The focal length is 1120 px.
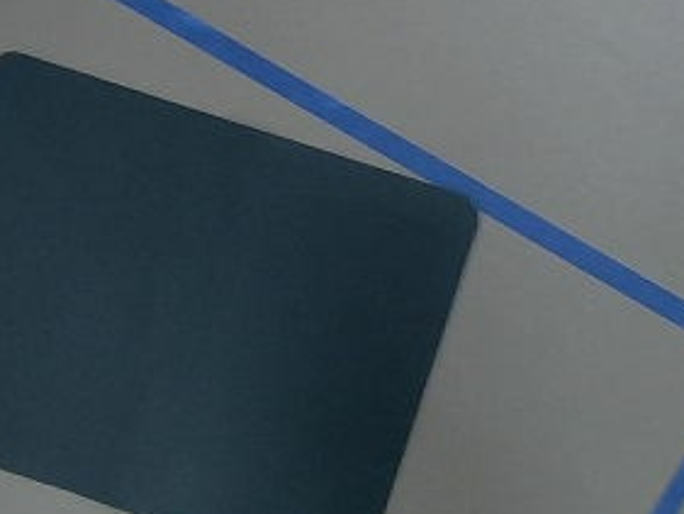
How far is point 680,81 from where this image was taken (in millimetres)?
447

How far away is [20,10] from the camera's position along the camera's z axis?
1.475ft

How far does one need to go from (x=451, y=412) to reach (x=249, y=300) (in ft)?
0.308

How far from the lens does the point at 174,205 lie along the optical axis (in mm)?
454

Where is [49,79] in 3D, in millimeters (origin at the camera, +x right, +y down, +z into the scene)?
(-118, -72, 451)

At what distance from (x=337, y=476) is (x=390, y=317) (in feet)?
0.225

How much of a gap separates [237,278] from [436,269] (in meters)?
0.081

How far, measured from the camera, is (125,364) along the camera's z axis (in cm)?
45.9

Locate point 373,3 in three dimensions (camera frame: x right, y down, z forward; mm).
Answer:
(13, -101, 447)

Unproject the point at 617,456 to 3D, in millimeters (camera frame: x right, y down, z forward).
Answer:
(111, 81, 458)

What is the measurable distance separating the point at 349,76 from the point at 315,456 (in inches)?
6.10

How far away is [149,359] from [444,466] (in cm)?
12.8

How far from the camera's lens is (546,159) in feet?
1.477

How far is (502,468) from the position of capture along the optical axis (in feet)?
1.508

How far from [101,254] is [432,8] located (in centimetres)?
16.6

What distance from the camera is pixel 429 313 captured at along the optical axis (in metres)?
0.455

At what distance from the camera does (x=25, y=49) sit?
451 millimetres

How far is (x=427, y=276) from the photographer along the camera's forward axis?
0.454m
